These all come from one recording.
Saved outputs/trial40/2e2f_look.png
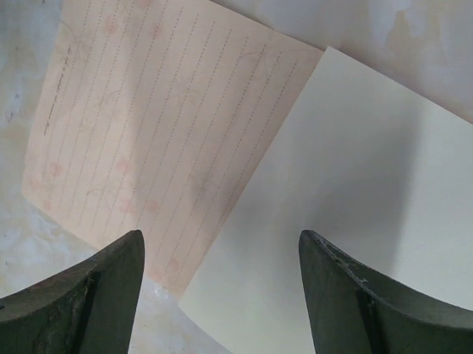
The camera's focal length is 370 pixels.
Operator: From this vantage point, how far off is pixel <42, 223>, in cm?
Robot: 22.0 centimeters
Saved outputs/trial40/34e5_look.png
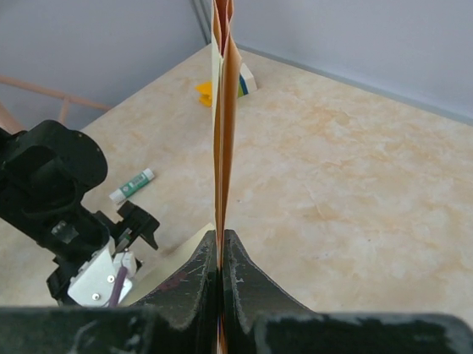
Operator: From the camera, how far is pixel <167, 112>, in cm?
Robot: 76.3 centimeters
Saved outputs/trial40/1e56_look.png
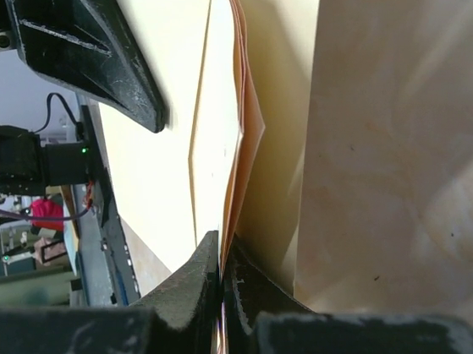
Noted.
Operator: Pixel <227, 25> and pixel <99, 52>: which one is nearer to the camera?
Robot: pixel <227, 25>
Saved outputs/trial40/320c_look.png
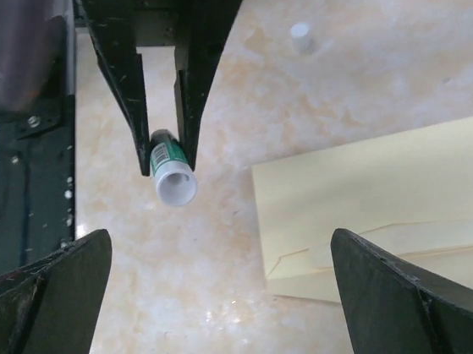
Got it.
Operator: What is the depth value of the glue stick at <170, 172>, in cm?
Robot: 17.1 centimeters
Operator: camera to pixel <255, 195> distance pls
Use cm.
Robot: 34.6 centimeters
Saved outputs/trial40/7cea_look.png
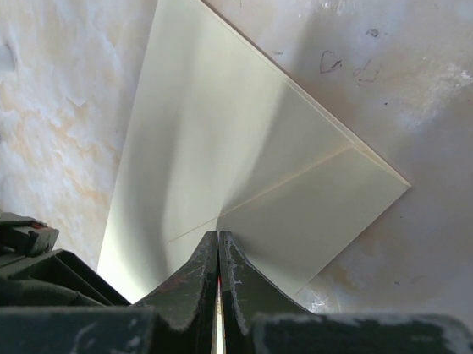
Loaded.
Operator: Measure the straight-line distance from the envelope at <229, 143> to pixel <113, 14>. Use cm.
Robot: 8.5 centimeters
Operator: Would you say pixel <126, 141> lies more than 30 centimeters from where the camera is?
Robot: no
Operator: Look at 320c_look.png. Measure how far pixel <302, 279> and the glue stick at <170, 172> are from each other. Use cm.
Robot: 18.1 centimeters
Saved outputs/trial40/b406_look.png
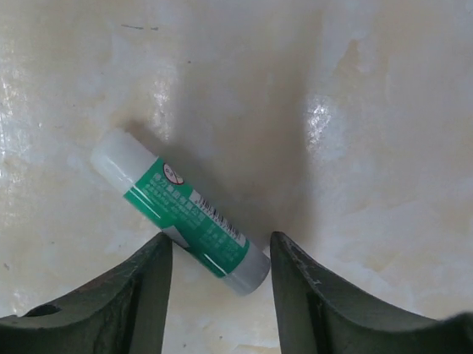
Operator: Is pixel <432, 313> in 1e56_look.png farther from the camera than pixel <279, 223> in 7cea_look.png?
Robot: no
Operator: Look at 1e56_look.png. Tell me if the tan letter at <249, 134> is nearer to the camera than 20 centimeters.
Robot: yes
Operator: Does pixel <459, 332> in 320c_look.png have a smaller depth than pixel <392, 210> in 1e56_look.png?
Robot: yes
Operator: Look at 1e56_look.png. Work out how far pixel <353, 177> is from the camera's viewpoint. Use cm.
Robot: 11.6 centimeters
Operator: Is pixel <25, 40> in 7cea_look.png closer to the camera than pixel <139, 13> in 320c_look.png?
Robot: no
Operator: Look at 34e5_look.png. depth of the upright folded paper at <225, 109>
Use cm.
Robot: 11.8 centimeters
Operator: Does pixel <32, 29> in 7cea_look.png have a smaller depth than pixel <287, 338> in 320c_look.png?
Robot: yes
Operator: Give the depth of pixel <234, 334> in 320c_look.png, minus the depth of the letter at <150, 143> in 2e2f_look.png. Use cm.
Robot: 11.8 centimeters
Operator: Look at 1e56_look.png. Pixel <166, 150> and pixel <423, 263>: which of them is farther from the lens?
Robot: pixel <166, 150>
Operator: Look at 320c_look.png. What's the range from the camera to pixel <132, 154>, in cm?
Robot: 40.9 centimeters
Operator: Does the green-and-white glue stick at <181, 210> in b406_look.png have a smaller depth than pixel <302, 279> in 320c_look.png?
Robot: yes
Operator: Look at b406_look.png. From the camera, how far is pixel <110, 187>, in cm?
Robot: 14.5 centimeters
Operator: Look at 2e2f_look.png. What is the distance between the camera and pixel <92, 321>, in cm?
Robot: 8.9 centimeters
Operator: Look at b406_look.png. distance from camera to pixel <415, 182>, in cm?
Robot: 14.2 centimeters
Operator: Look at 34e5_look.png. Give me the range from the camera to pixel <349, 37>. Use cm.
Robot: 64.4 centimeters
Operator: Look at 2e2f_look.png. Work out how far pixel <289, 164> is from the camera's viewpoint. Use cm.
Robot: 16.2 centimeters
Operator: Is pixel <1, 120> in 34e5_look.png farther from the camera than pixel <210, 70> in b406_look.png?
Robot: yes
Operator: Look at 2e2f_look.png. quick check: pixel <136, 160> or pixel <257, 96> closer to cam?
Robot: pixel <257, 96>
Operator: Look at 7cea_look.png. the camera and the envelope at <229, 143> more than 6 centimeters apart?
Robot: yes
